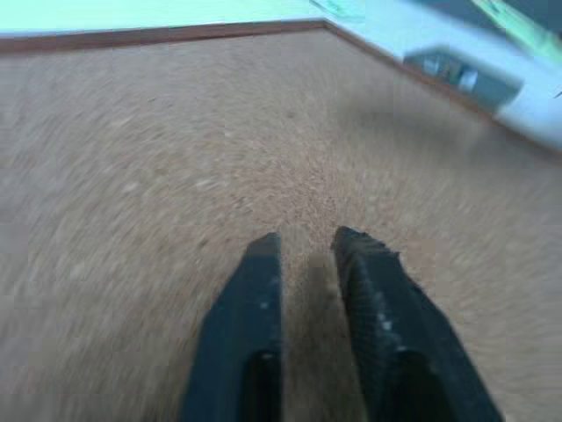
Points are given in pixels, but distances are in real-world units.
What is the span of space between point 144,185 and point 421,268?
0.360 ft

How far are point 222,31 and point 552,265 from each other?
0.222m

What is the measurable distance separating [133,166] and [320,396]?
106mm

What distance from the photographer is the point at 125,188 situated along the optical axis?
127 millimetres

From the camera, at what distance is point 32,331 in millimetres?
88

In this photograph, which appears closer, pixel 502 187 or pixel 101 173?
pixel 101 173

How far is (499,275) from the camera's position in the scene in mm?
141

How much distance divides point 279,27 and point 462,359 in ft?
0.855

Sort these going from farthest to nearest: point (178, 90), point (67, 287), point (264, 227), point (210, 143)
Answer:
point (178, 90) > point (210, 143) > point (264, 227) > point (67, 287)

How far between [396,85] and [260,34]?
102 millimetres

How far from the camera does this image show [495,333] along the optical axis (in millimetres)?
120

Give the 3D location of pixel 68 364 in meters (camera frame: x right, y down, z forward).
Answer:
(-0.052, 0.038, 0.085)

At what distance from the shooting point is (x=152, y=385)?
0.275 feet

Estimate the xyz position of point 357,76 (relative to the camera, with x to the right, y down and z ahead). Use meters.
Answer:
(0.053, -0.093, 0.234)

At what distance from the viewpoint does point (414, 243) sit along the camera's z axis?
5.58 inches

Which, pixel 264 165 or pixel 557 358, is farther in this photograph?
pixel 264 165

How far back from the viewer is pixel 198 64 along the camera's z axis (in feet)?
0.724

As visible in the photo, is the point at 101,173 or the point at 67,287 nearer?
the point at 67,287

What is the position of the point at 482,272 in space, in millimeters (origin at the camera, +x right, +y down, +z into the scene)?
(83, 24, 139)

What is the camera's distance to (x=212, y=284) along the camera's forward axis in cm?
10.4

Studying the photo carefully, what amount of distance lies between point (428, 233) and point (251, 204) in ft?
0.256

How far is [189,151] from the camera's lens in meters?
0.148

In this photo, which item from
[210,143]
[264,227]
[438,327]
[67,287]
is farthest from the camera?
[210,143]
